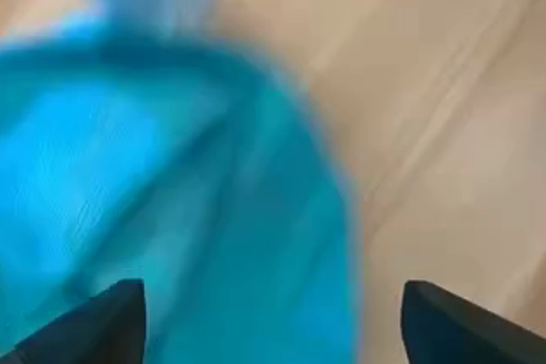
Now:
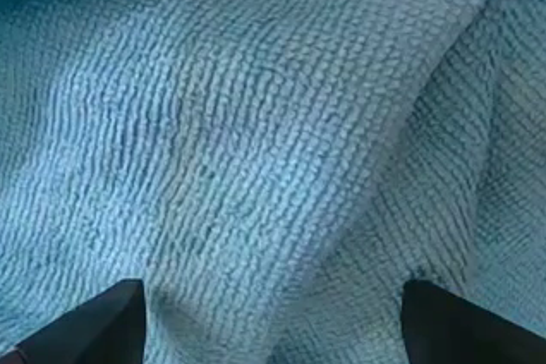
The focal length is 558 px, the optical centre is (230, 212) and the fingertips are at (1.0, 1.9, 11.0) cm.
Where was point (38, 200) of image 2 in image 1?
[9, 152]
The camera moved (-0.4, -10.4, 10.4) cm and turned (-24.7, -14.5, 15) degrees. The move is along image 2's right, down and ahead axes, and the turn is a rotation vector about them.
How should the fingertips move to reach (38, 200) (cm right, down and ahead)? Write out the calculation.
In image 1: (9, 152)
Lens distortion: small
Corrected for the turn = (9, 152) rotated by (24.7, 14.5, -15) degrees = (103, -56)
Shift in y = -56 - 200 = -256 px
Pixels from centre = -56 - 212 = -268 px
Depth = (focal length × move down - pixels from centre × move ahead) / shift = (558 × (-10.4) - (-268) × 10.4) / (-256) = (-5803.2 - (-2787.2)) / (-256) = -3016 / (-256) = 11.8 cm
Right of the camera = (x - centre x) × depth / focal length = (38 - 230) × 11.8 / 558 = -4.1 cm
Down from the camera = (y - centre y) × depth / focal length = (200 - 212) × 11.8 / 558 = -0.3 cm
From the fingertips = (right, down, depth) - fingertips = (-4.1, -0.3, 11.8) - (1.0, 1.9, 11.0) = (-5.1, -2.2, 0.8) cm
Between the fingers? no
